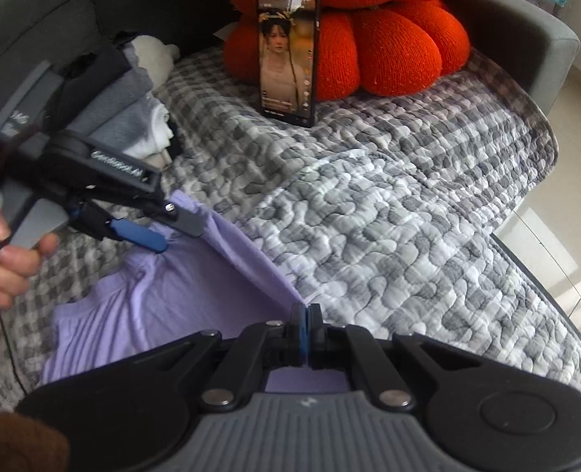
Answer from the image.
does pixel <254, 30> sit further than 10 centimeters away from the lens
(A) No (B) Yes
(B)
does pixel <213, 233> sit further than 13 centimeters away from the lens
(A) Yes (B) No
(A)
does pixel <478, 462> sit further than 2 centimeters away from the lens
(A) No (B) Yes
(B)
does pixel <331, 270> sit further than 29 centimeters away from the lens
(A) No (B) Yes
(A)
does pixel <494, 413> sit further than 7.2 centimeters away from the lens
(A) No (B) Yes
(A)
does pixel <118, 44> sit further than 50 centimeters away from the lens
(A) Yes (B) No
(B)
